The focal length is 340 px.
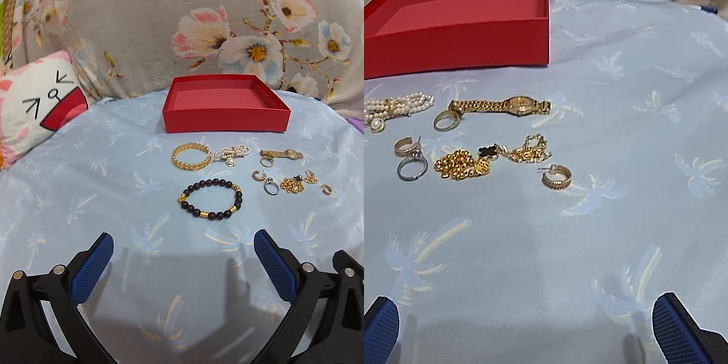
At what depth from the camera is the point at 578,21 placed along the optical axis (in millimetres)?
403

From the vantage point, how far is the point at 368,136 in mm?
233

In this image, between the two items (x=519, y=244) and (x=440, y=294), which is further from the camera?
(x=519, y=244)

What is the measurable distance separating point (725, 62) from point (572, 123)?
272mm

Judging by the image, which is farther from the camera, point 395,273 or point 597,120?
point 597,120

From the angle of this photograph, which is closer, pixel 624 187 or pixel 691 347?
pixel 691 347

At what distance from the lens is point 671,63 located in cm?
35.1

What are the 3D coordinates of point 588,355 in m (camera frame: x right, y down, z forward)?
(0.018, 0.069, 0.122)

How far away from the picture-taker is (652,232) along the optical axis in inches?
6.77

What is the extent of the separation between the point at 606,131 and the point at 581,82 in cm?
8.1

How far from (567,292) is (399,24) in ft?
1.44

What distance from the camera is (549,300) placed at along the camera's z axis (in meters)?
0.14

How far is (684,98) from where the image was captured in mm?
286

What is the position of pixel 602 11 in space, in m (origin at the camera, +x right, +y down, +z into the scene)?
(0.079, -0.237, 0.421)

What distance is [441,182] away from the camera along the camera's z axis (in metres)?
0.20

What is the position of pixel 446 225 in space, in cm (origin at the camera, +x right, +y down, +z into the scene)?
(-5.2, 2.2, 17.1)

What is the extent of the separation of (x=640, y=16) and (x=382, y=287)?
43.9cm

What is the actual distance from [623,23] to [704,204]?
0.31 meters

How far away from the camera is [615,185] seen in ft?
0.65

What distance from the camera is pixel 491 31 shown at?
0.28 m

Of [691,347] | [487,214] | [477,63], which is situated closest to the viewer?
[691,347]

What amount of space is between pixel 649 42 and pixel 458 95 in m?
0.24

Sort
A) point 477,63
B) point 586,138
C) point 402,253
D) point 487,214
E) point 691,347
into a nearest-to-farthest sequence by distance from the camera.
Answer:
point 691,347
point 402,253
point 487,214
point 586,138
point 477,63
